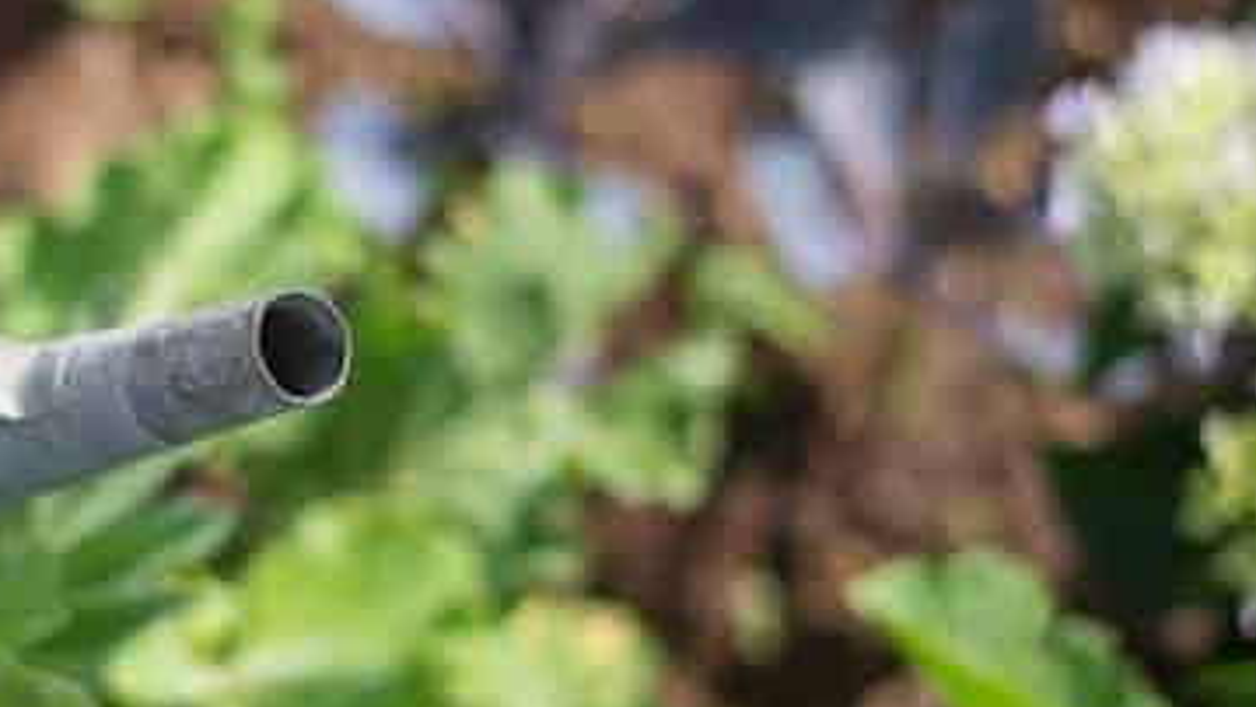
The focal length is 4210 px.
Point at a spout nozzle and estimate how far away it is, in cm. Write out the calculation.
Location: (232, 365)
Edges: (61, 351), (355, 341)
Apparent span = √((355 − 61)² + (351 − 341)²) = 294 px
Actual span ≈ 6.5 cm
Depth = focal length × actual span / apparent span = 4210 × 6.5 / 294 = 93.1 cm
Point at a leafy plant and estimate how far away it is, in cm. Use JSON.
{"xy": [337, 663], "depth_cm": 138.9}
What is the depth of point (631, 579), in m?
1.657
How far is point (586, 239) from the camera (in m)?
1.542
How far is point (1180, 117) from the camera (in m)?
1.325
